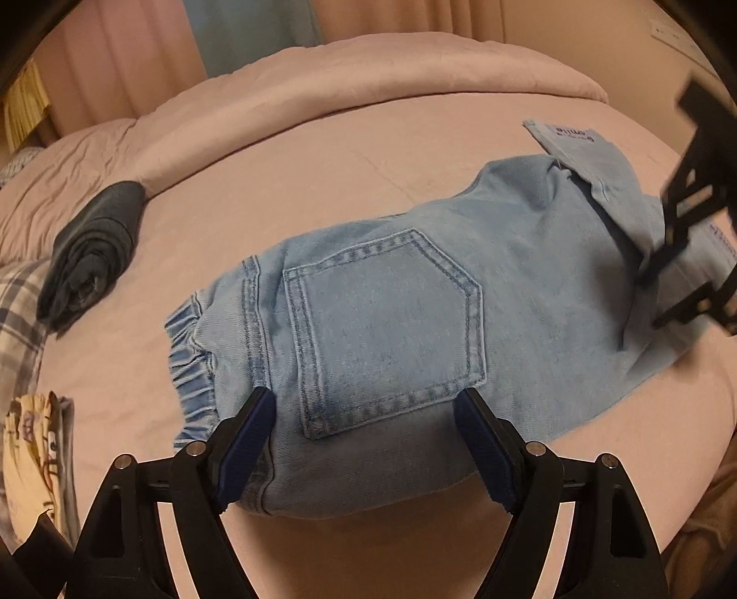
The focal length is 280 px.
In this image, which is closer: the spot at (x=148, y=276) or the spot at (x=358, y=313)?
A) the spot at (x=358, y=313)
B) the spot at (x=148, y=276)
A
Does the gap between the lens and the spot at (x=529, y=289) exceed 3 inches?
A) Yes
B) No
A
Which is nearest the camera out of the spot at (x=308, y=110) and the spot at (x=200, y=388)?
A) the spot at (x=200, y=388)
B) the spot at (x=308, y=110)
A
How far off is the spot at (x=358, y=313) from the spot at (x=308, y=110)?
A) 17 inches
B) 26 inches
A
